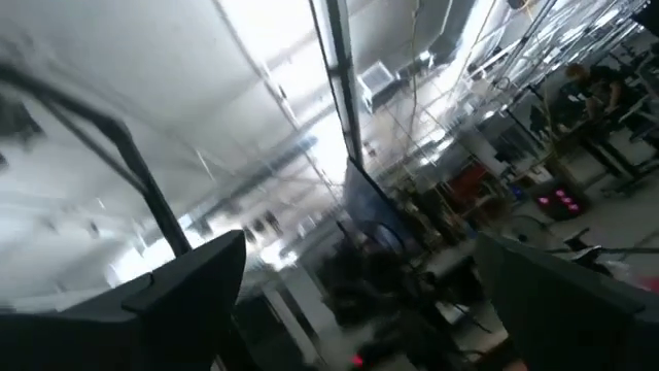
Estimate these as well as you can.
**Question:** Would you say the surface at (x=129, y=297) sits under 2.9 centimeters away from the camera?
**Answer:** no

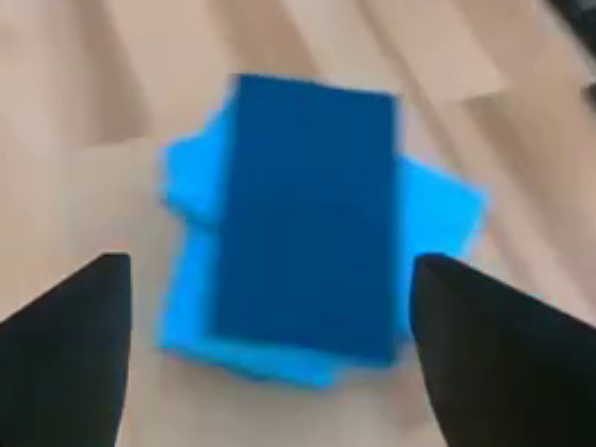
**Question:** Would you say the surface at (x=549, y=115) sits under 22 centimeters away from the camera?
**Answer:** no

